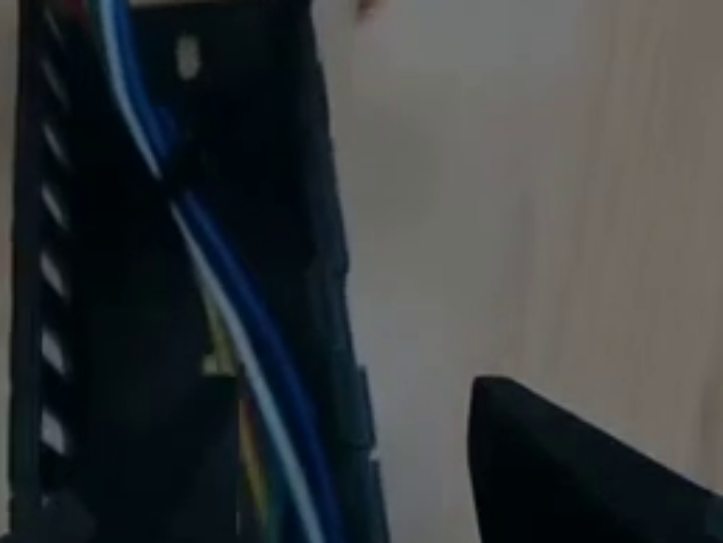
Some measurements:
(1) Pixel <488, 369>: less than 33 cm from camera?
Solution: yes
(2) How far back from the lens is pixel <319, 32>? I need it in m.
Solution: 0.210
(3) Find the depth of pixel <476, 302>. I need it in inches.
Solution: 7.3
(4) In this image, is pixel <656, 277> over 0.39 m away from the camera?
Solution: no
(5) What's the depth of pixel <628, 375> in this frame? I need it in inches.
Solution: 7.1
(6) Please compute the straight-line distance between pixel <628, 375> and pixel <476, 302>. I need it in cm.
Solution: 3.2
